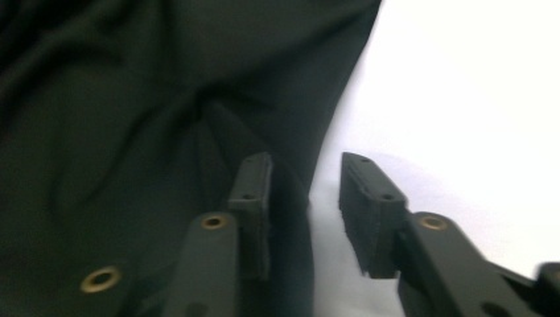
Determine whether the point at (311,149) or the point at (53,78) is closer to the camera.
Answer: point at (311,149)
What's the spatial distance between the point at (309,120) and the point at (309,15)? Report lengths in millimetres. Leave out the unit.
Answer: 71
What's the range from the camera to the point at (81,237)? Report lengths in millimetres. Leave out the unit.
Answer: 117
How far does the camera sit from the point at (202,16)? Report lengths in millimetres. Leave out the unit.
Answer: 174
